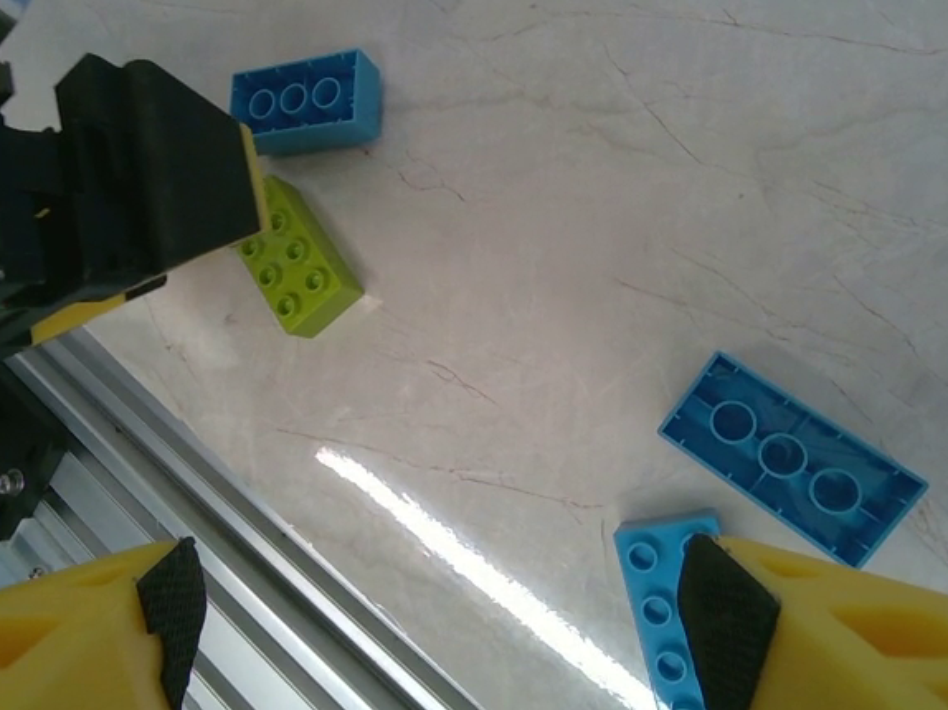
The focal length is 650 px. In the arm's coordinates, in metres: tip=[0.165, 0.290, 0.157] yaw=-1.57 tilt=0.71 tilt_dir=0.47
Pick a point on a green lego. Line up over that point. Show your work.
Green lego: pixel (299, 269)
Spot straight below the gripper: (590, 492)
Error right in the image ≈ -0.108 m
Error up in the image ≈ 0.086 m
Image right, in the arm's axes = (cos(yaw), sin(yaw)) = (cos(-1.57), sin(-1.57)) = (0.001, -1.000)
Image up, in the arm's axes = (-sin(yaw), cos(yaw)) = (1.000, 0.001)
Move = error right · image right + error up · image up = -0.108 · (0.001, -1.000) + 0.086 · (1.000, 0.001) = (0.086, 0.108) m
Target = tip + move = (0.165, 0.290) + (0.086, 0.108) = (0.251, 0.398) m
Length of the move = √(0.086² + 0.108²) = 0.138 m
Lined up already (within 0.02 m)? 0.138 ≥ 0.02, so no
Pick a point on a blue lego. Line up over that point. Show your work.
Blue lego: pixel (306, 99)
Spot straight below the gripper: (590, 492)
Error right in the image ≈ -0.104 m
Error up in the image ≈ 0.156 m
Image right, in the arm's axes = (cos(yaw), sin(yaw)) = (cos(-1.57), sin(-1.57)) = (0.001, -1.000)
Image up, in the arm's axes = (-sin(yaw), cos(yaw)) = (1.000, 0.001)
Move = error right · image right + error up · image up = -0.104 · (0.001, -1.000) + 0.156 · (1.000, 0.001) = (0.156, 0.104) m
Target = tip + move = (0.165, 0.290) + (0.156, 0.104) = (0.321, 0.394) m
Length of the move = √(0.156² + 0.104²) = 0.187 m
Lined up already (within 0.02 m)? 0.187 ≥ 0.02, so no
